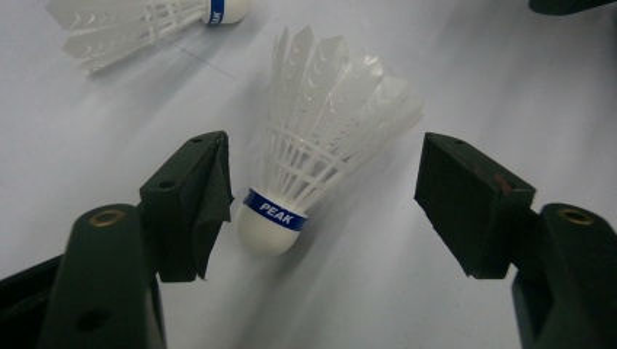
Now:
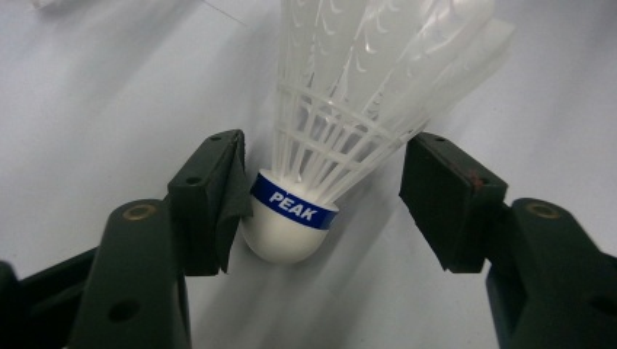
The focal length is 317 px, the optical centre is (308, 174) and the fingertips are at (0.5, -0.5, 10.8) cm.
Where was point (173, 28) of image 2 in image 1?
[181, 83]
